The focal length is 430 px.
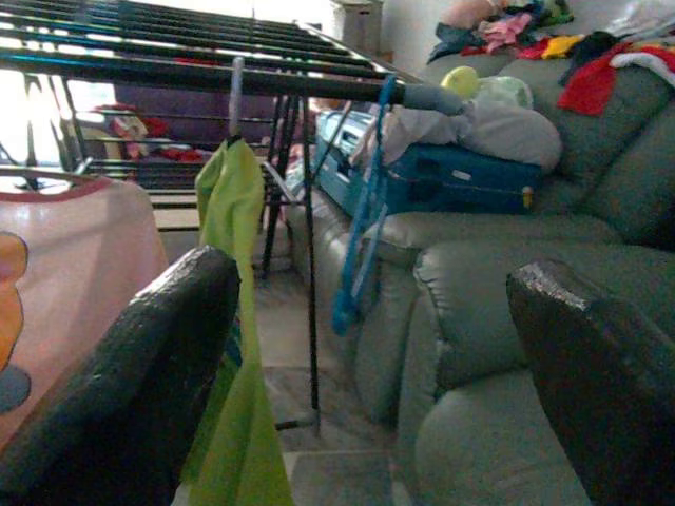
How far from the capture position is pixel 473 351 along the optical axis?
617 millimetres

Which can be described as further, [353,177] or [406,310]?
[353,177]

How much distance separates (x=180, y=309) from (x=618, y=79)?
4.108ft

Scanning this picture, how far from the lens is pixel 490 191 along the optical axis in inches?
39.17

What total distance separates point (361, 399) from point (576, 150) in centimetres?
80.9

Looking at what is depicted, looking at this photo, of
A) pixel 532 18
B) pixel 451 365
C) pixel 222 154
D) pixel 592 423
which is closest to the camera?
pixel 592 423

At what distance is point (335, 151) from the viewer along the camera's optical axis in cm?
119.7

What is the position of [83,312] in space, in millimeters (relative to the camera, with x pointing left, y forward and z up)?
(254, 420, -63)

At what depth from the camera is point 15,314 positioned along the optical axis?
36.2 centimetres

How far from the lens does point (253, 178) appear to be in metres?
0.376

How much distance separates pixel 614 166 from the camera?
1.020 meters

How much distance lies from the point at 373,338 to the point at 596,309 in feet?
2.888

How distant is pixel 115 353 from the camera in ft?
0.198

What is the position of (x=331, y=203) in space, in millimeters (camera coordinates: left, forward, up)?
(22, 1213, 128)

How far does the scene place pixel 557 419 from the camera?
83 mm

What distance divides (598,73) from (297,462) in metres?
1.165

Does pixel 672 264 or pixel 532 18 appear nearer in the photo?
pixel 672 264

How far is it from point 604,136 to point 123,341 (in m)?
1.208

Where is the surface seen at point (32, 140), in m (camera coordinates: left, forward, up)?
(0.591, 0.811, 0.208)

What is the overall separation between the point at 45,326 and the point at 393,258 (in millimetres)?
579

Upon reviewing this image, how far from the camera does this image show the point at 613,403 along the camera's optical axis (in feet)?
0.217

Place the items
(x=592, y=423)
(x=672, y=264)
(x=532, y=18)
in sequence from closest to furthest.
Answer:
(x=592, y=423)
(x=672, y=264)
(x=532, y=18)

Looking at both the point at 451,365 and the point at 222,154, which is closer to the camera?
the point at 222,154
